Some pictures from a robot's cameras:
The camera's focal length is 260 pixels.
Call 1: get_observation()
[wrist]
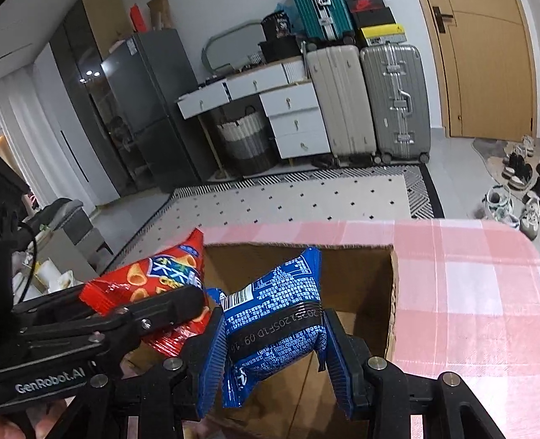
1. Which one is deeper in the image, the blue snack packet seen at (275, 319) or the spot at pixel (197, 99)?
spot at pixel (197, 99)
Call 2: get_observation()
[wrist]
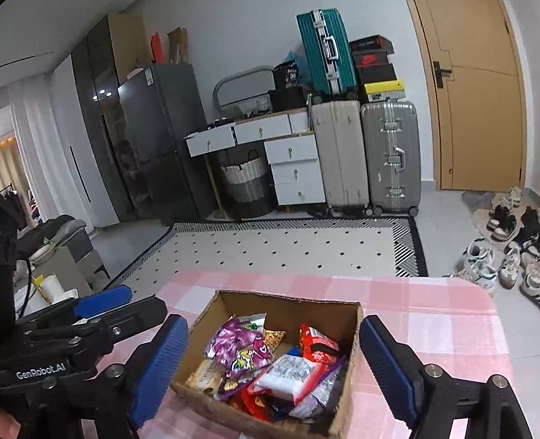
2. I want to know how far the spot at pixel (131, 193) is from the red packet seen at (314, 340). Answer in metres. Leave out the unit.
3.24
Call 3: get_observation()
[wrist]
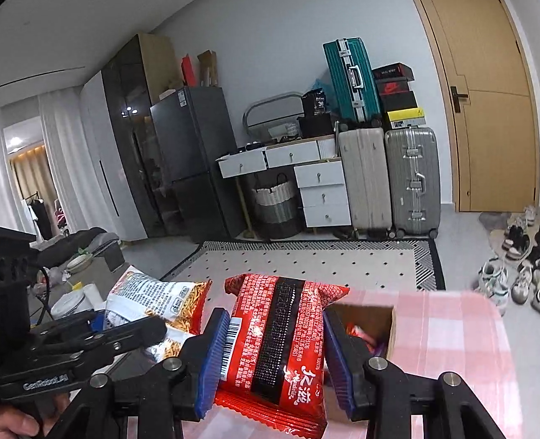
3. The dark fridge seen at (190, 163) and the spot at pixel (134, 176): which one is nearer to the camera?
dark fridge seen at (190, 163)
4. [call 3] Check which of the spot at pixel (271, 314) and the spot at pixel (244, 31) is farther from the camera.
spot at pixel (244, 31)
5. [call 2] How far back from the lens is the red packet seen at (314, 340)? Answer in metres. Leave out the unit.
0.29
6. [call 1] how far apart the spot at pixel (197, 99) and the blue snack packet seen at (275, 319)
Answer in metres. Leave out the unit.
2.15
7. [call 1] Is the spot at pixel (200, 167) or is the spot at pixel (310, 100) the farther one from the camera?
spot at pixel (200, 167)
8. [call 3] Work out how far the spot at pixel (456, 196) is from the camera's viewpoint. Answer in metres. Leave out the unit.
2.07
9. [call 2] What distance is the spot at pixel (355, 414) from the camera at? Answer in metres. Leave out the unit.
0.25
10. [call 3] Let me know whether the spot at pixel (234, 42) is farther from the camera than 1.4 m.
yes
